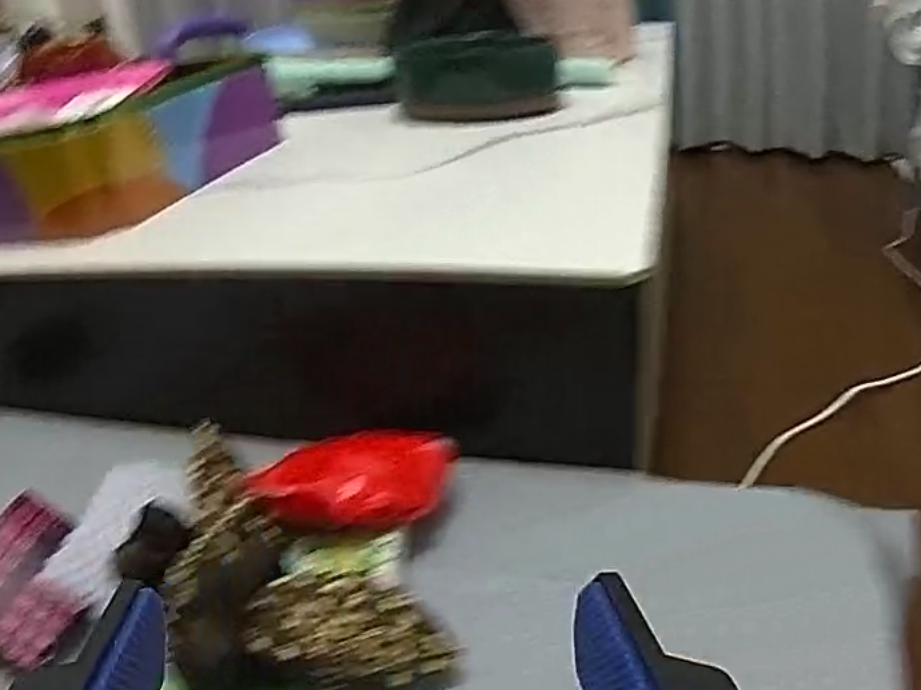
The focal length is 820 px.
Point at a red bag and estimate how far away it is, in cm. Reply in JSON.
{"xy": [354, 479], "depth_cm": 33.8}
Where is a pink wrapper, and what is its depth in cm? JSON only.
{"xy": [14, 587], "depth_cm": 31.4}
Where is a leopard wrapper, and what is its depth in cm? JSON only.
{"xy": [314, 613], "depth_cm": 28.6}
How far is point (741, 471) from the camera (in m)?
0.844
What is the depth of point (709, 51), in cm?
187.1
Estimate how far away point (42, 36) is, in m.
0.597
